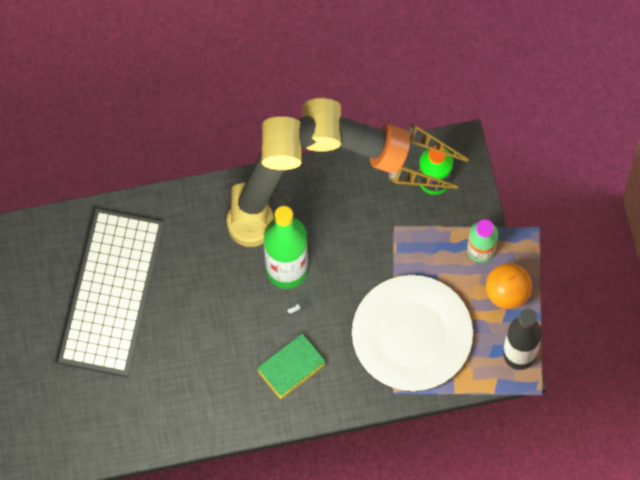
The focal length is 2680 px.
What is the Euclidean distance between the point at (12, 277) and the sponge at (291, 366) in m? 0.54 m
Need depth of the keyboard at (111, 293) from the camera. [m] 4.87 m
please estimate depth for the sponge at (291, 366)
[m] 4.81 m
Checking: how far is the bottle at (435, 169) from my camera right now in m? 4.85 m
Checking: how far is the point at (12, 277) from my camera right now in m? 4.90 m
Which has the larger depth value, the point at (552, 289) or the point at (377, 351)? the point at (552, 289)
The point at (427, 345) — depth in m? 4.85 m
For my depth test, please say which of the point at (385, 316) and the point at (359, 112) is the farther object. the point at (359, 112)
